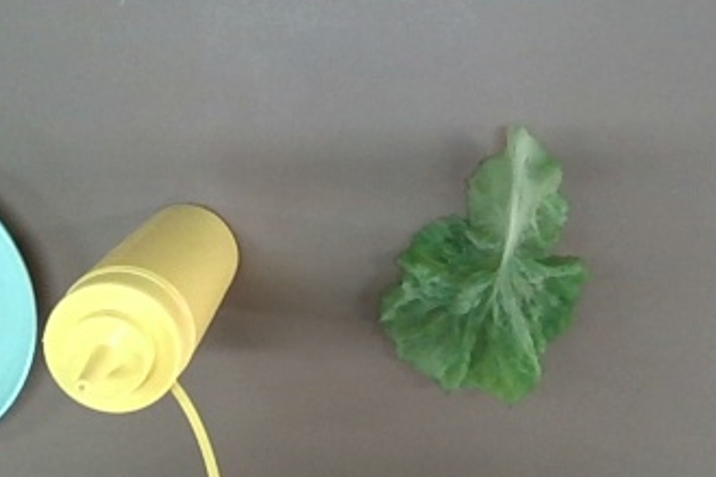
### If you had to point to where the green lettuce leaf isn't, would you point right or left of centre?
left

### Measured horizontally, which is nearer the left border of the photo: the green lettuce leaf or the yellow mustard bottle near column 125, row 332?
the yellow mustard bottle

